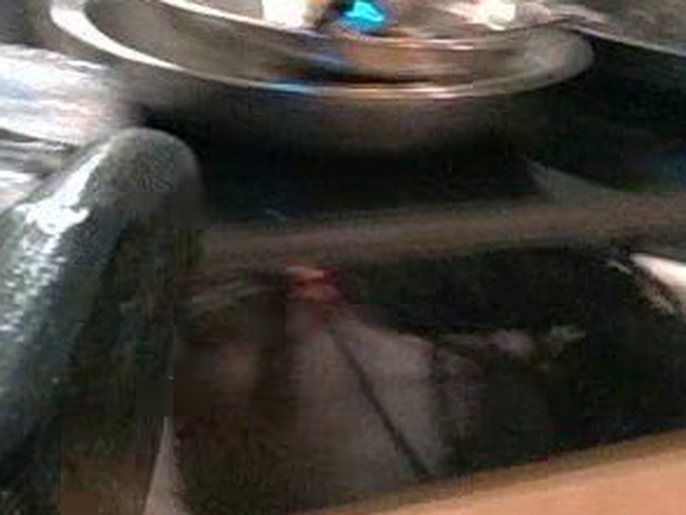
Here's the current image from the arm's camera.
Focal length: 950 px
1. What's the range from the camera to point (x=663, y=71)?
A) 7.9 cm
B) 3.8 cm
C) 35.0 cm
D) 16.6 cm
C) 35.0 cm
2. Which has the lower depth value, point (x=113, y=481) or point (x=605, y=509)?
A) point (x=113, y=481)
B) point (x=605, y=509)
A) point (x=113, y=481)
3. Would point (x=120, y=176) be more than 12 cm from the camera in this shot?
A) Yes
B) No
B) No
4. Depth reading at point (x=139, y=209)?
A) 7.4 cm
B) 1.8 cm
C) 3.7 cm
D) 14.8 cm
A) 7.4 cm
5. Point (x=186, y=83) is how far from the camera?
A) 13.5 cm
B) 26.1 cm
B) 26.1 cm
6. What is the depth value of point (x=176, y=158)?
A) 31.3 cm
B) 8.6 cm
C) 16.4 cm
D) 4.5 cm
B) 8.6 cm
7. Not the pixel distance, the real one: how far is point (x=120, y=176) from point (x=113, y=481)?
A) 4.1 cm
B) 2.3 cm
B) 2.3 cm
8. Next, the distance between point (x=663, y=71) and point (x=139, y=209).
A) 16.5 cm
B) 31.5 cm
B) 31.5 cm
